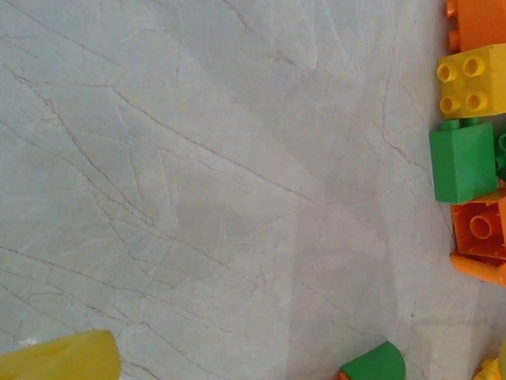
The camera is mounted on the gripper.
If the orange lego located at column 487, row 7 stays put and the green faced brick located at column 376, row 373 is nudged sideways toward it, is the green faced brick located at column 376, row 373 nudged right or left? Right.
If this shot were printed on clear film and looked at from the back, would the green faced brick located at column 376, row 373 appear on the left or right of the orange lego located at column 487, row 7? Right.
